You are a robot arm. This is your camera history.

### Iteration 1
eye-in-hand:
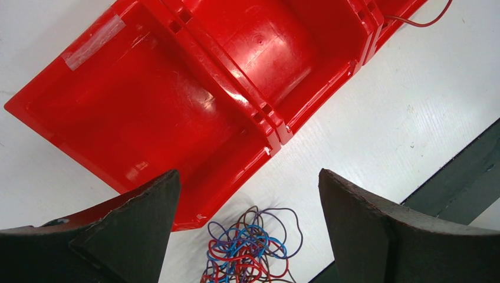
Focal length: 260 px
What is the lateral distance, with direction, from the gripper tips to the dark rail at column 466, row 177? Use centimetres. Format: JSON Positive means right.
{"right_cm": 33.8}

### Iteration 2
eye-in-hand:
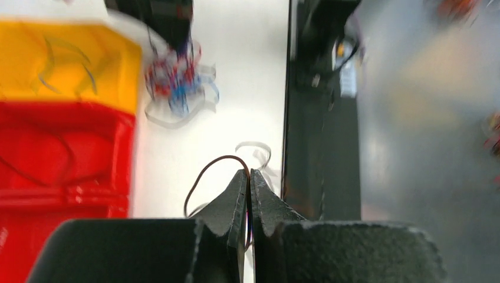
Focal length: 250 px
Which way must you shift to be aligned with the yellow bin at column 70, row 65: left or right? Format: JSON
{"value": "left"}
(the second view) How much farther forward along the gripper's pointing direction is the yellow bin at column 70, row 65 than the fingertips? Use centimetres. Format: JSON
{"value_cm": 27.6}
